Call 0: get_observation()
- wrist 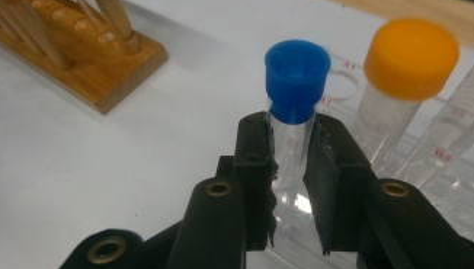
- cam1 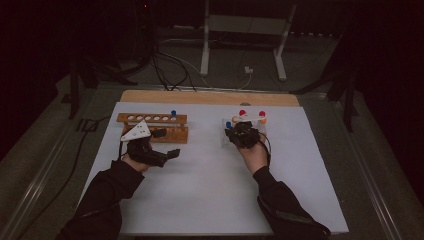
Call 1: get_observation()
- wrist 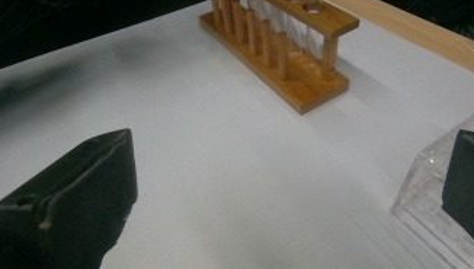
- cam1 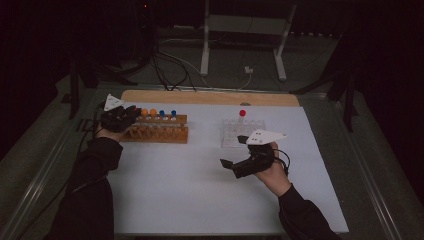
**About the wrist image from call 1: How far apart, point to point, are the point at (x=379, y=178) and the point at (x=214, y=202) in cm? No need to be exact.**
Just about 14 cm.

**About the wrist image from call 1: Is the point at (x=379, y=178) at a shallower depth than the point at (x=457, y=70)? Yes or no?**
Yes.

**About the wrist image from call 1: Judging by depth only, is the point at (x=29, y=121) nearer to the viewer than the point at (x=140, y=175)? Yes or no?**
No.

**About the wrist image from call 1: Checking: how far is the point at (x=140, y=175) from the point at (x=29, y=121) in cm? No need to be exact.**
It comes to 16 cm.

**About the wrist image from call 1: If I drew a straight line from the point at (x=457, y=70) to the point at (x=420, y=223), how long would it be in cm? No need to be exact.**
Looks like 22 cm.

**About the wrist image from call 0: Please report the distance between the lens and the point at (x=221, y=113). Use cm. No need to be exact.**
I'd estimate 22 cm.

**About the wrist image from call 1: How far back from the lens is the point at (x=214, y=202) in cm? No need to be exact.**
Depth: 27 cm.

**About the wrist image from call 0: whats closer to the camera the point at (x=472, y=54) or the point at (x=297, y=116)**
The point at (x=297, y=116) is closest.

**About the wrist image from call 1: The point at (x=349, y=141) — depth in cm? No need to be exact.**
30 cm.

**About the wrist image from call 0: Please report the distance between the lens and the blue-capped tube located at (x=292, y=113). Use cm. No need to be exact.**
7 cm.

